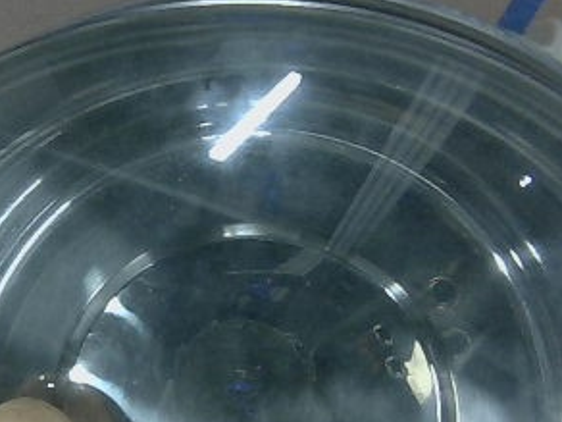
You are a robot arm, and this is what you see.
(1) Where along the depth axis is point <424, 205>, counting from the camera? Tell me briefly.
Solution: Roughly 267 millimetres.
(2) Compute the norm of the vector from point <0, 180> to point <91, 83>. Tell me briefly.
Solution: About 37 millimetres.
(3) Please report the distance between the lens and point <91, 83>. Tell me briefly.
Solution: Maybe 210 millimetres.
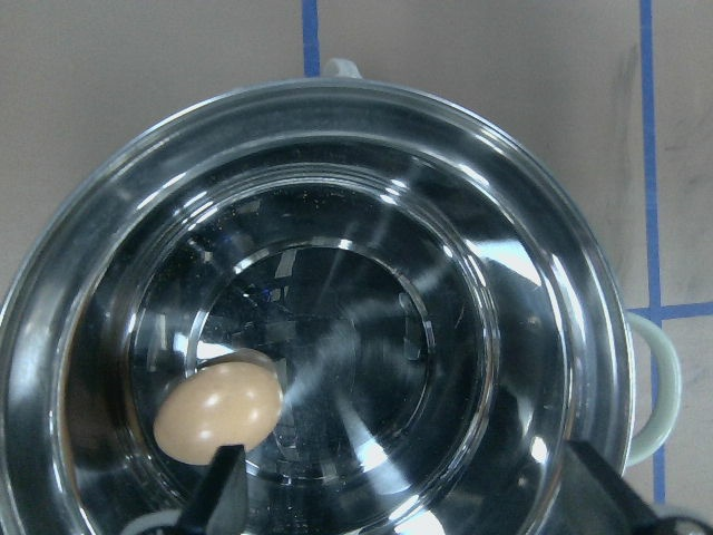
(4) Where along the depth axis is point <332, 231>, counting from the camera? Tell me briefly.
Solution: Roughly 279 millimetres.
(5) Compute the norm of the vector from point <155, 497> to point <211, 321>. Tell me briefly.
Solution: About 88 millimetres.
(6) Please report the distance between the lens and point <211, 321>. Tell me briefly.
Solution: Maybe 276 millimetres.
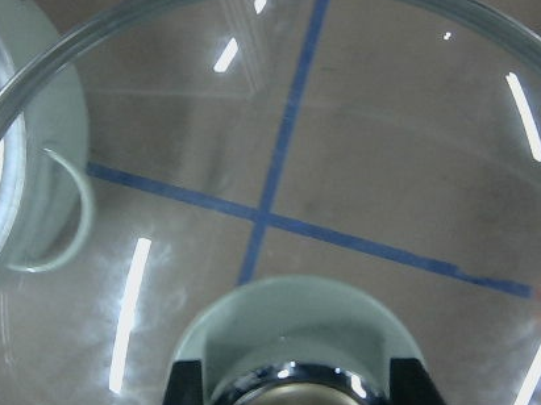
(7) Where along the depth axis is point <213, 321>, counting from the camera? Tell me briefly.
Solution: Roughly 155 millimetres.
(8) Compute the norm of the vector from point <228, 333> to point <54, 86>. Tell me briefly.
Solution: About 158 millimetres.
(9) Please report the distance between the lens and point <228, 333>. Tell me briefly.
Solution: Maybe 153 millimetres.
